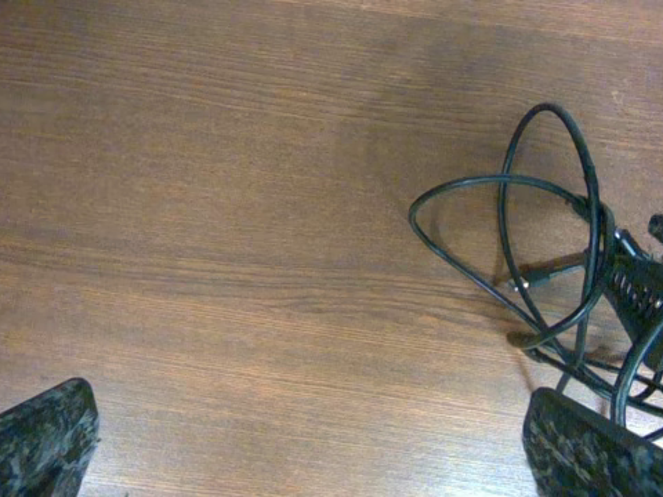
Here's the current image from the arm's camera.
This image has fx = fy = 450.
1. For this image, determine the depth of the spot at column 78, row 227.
39 centimeters.
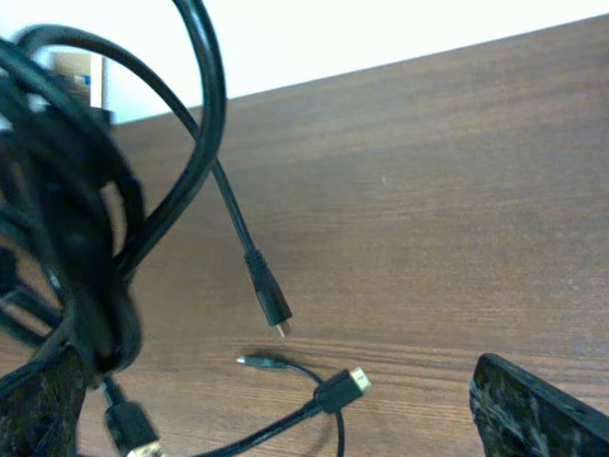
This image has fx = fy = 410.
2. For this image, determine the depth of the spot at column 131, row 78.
64 centimeters.
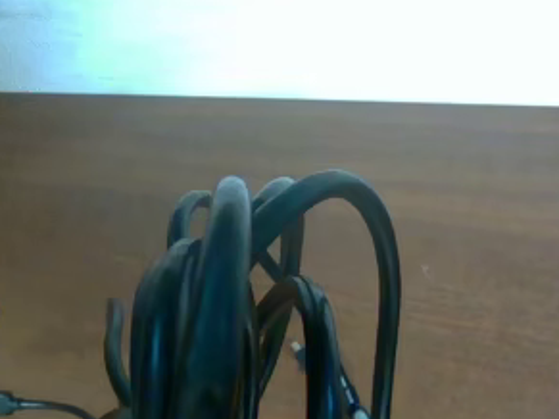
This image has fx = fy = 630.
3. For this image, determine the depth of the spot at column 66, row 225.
63 centimeters.
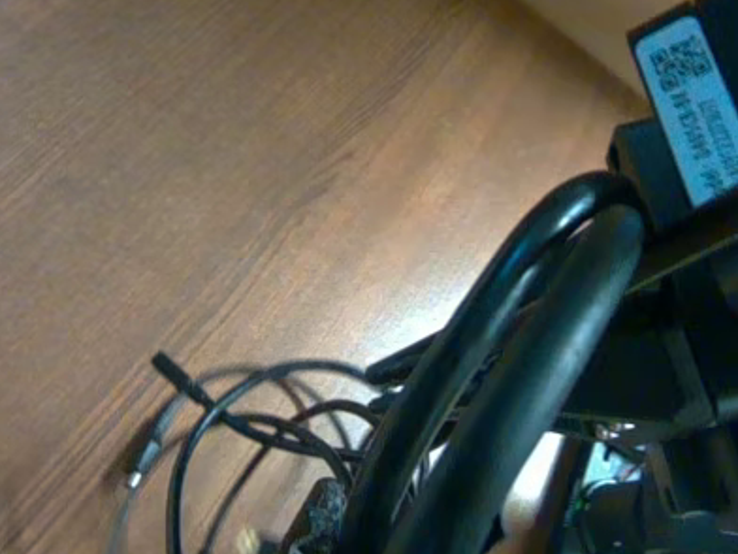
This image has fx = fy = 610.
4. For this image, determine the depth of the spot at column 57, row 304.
43 centimeters.
